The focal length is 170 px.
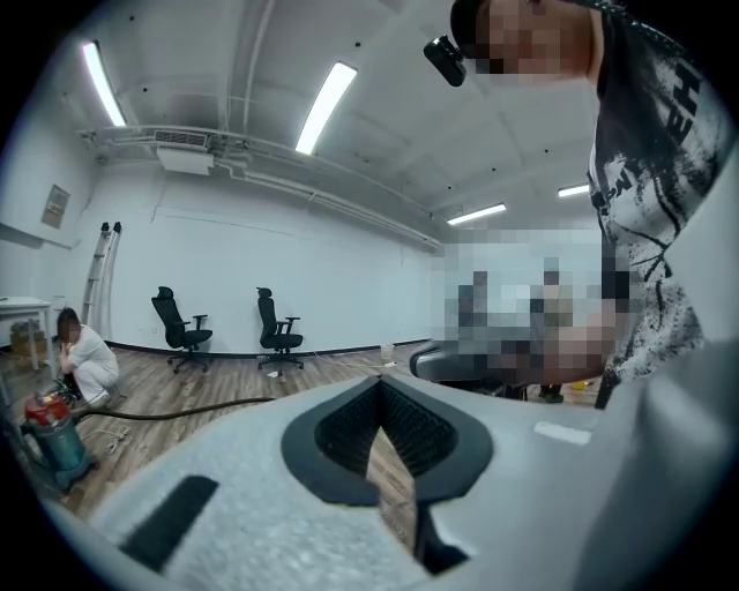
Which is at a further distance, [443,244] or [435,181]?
[443,244]

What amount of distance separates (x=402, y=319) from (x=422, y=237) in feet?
6.640

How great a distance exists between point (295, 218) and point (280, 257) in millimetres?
755

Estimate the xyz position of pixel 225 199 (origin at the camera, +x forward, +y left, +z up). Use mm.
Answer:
(2106, 2407, 1486)

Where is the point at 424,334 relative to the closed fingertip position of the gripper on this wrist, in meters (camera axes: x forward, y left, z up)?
(4.487, -1.309, -1.109)

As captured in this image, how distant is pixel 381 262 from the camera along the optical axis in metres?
3.841

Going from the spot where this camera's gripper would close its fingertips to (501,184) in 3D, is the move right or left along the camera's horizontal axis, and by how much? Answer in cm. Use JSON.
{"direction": "right", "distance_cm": 244.3}

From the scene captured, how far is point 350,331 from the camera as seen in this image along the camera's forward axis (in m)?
3.386

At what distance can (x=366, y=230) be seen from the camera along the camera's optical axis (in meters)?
3.643

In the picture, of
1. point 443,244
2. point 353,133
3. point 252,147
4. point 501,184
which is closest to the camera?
point 252,147

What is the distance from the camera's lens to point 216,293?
82.11 inches

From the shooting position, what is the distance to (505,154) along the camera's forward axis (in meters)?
2.163

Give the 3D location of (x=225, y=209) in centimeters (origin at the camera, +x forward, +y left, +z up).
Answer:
(212.5, 237.7, 130.3)

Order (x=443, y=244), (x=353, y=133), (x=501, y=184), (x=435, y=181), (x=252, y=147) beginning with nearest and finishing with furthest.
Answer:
(x=252, y=147) < (x=353, y=133) < (x=501, y=184) < (x=435, y=181) < (x=443, y=244)

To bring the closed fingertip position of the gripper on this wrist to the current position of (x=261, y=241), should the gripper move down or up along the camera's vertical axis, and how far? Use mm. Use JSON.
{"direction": "up", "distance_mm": 857}

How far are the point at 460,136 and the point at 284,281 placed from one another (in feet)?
12.229

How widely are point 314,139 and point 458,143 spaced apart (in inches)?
91.70

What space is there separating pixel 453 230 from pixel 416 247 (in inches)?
45.11

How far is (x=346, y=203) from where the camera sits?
2766 mm

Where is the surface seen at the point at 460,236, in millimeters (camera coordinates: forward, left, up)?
(4268, -2227, 1470)

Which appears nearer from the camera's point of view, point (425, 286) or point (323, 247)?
point (323, 247)

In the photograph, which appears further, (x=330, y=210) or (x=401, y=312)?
(x=401, y=312)

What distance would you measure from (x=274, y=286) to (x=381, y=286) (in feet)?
7.055

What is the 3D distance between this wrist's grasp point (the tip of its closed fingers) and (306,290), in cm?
304.6

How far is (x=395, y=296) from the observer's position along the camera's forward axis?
4045 millimetres

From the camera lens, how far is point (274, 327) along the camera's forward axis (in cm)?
229.7

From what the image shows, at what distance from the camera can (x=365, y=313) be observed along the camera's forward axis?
11.775ft
